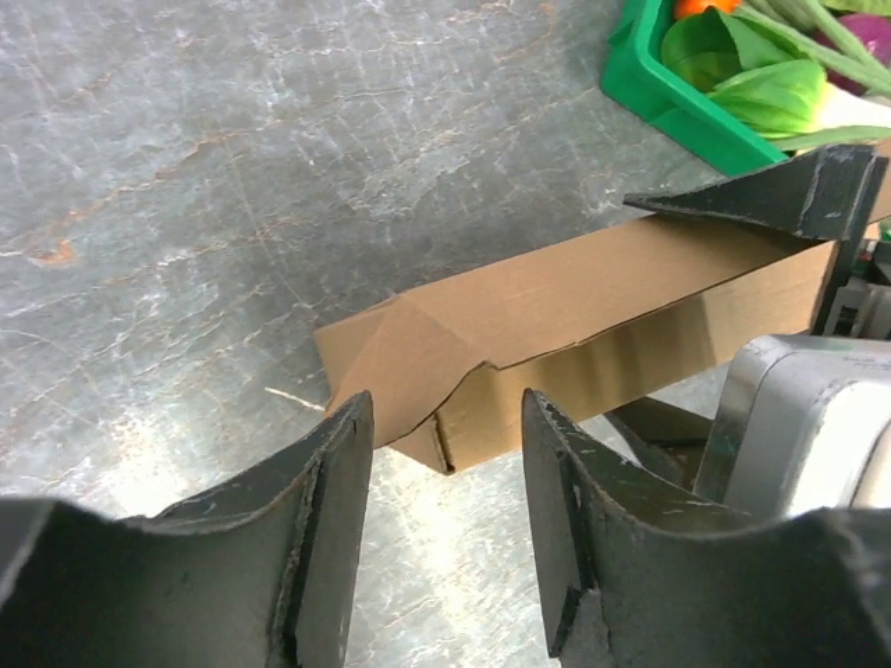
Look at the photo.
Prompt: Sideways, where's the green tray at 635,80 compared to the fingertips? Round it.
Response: right: 14 cm

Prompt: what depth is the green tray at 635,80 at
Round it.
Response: 42 cm

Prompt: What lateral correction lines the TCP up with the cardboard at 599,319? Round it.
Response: right: 5 cm

